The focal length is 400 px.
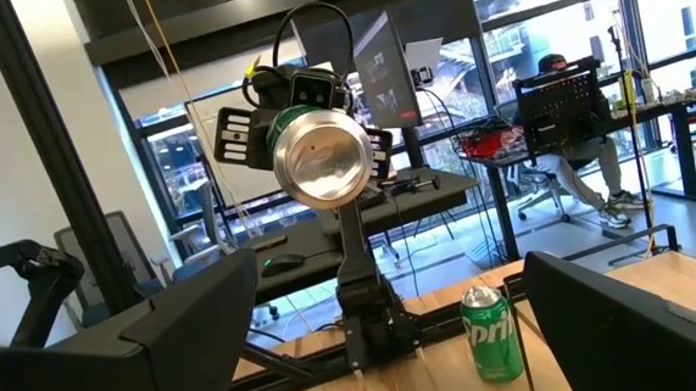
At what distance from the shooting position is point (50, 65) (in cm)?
304.2

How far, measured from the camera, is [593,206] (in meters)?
2.758

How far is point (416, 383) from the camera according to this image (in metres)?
0.589

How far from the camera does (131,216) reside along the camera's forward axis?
3204mm

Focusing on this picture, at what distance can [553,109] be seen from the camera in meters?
2.158

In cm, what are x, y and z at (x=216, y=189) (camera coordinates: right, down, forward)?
(-107.5, -4.9, 327.6)

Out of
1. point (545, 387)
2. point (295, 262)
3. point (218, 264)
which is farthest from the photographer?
point (295, 262)

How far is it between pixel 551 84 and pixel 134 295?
2.234 m

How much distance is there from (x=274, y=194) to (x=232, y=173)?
38.0cm

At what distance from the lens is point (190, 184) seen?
11.695 ft

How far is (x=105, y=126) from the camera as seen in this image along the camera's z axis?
10.491 ft

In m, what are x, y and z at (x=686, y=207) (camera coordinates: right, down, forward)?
(2.352, 0.085, 2.622)

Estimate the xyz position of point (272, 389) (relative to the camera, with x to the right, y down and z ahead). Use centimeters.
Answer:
(-12.7, 32.7, 66.7)

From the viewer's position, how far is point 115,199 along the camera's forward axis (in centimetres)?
317.4

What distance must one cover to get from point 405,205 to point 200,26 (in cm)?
295.8

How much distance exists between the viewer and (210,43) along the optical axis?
3.374 meters

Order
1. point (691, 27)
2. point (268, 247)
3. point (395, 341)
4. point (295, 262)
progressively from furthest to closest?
point (691, 27) > point (268, 247) > point (295, 262) > point (395, 341)

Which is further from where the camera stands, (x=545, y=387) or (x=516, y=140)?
(x=516, y=140)

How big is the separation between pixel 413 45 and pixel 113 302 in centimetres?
272.9

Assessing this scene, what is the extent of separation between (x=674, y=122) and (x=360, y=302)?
3152 millimetres

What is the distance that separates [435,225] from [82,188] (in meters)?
3.227

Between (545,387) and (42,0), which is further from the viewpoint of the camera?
(42,0)

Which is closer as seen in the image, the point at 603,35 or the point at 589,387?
the point at 589,387
